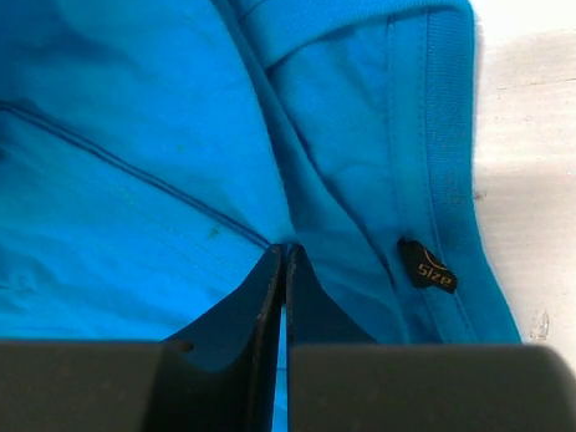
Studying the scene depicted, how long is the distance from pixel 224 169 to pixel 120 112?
0.04 m

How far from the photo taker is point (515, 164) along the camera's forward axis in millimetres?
131

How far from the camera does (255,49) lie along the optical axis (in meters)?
0.14

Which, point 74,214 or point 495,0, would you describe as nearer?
point 495,0

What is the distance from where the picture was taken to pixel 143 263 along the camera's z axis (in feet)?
0.63

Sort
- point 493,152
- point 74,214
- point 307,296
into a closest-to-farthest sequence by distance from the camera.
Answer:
point 307,296 < point 493,152 < point 74,214

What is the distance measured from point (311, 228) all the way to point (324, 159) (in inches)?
0.94

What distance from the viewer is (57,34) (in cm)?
15.6

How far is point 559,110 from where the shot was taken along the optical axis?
120mm

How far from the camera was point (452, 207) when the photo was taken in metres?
0.14

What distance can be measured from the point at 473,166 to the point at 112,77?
11.5cm

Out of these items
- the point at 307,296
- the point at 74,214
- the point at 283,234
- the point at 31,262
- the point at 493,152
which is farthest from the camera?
the point at 31,262

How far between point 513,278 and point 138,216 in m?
0.13

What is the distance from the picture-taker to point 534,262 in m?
0.14

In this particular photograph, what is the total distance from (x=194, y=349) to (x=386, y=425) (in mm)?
50

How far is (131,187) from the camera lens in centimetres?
17.3

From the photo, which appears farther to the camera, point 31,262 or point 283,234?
point 31,262

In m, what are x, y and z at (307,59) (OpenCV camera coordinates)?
(0.006, -0.044, 0.135)

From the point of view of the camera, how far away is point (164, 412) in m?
0.04

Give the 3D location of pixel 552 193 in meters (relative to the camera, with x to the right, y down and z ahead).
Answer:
(0.073, -0.006, 0.131)

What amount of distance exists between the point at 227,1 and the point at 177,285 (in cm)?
10.8

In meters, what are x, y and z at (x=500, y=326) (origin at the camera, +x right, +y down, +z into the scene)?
(0.069, 0.036, 0.157)

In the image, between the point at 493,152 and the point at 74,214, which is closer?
the point at 493,152
